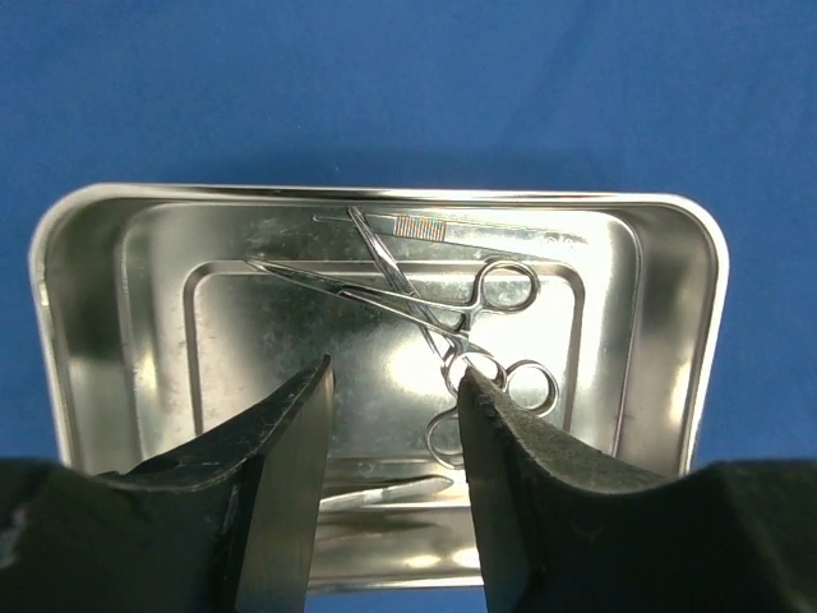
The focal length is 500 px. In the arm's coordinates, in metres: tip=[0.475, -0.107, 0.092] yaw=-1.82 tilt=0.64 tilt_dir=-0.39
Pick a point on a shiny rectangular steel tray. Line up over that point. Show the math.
Shiny rectangular steel tray: at (169, 337)
Going straight down, the gripper lands at: (380, 315)
Gap right in the picture ≈ -0.090 m
Gap up in the picture ≈ -0.007 m
Picture right, in the arm's axes = (cos(yaw), sin(yaw)) = (cos(-1.82), sin(-1.82)) = (-0.247, -0.969)
Picture up, in the arm's axes = (-sin(yaw), cos(yaw)) = (0.969, -0.247)
Move = gap right * picture right + gap up * picture up = -0.090 * (-0.247, -0.969) + (-0.007) * (0.969, -0.247) = (0.015, 0.089) m
New position = tip + move = (0.475, -0.107) + (0.015, 0.089) = (0.490, -0.018) m
Distance to move = sqrt(0.015^2 + 0.089^2) = 0.090 m
Already lined up (within 0.02 m)? 0.090 >= 0.02, so no
